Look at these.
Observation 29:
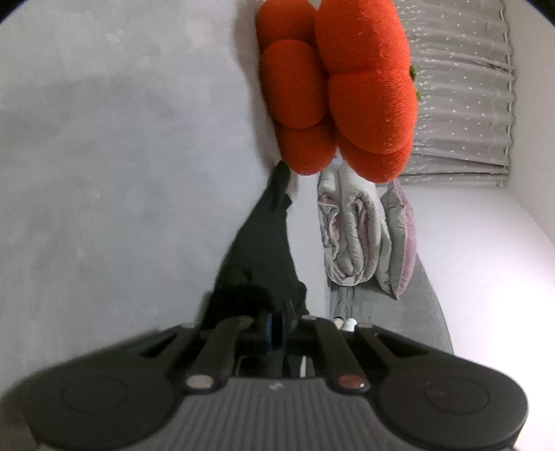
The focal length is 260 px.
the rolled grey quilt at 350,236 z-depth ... 1.123 m.
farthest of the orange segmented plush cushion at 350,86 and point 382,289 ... Point 382,289.
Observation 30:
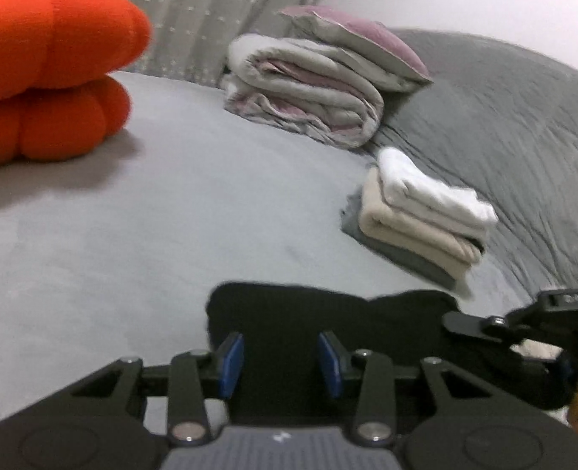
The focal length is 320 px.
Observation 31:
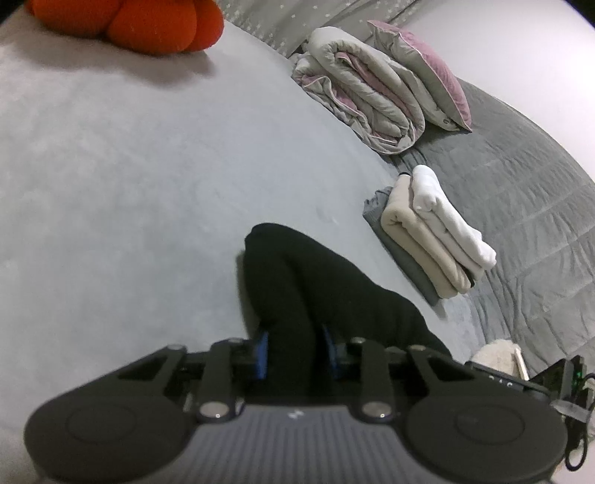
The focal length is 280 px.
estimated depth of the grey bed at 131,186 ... 0.148 m.
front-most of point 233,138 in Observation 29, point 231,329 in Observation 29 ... Point 231,329 in Observation 29.
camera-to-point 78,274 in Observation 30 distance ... 0.204 m.
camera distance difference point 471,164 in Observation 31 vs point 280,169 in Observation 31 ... 0.531 m.
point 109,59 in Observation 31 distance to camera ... 0.191 m.
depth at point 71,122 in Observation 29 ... 0.062 m.
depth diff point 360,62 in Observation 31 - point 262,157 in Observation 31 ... 0.424 m.
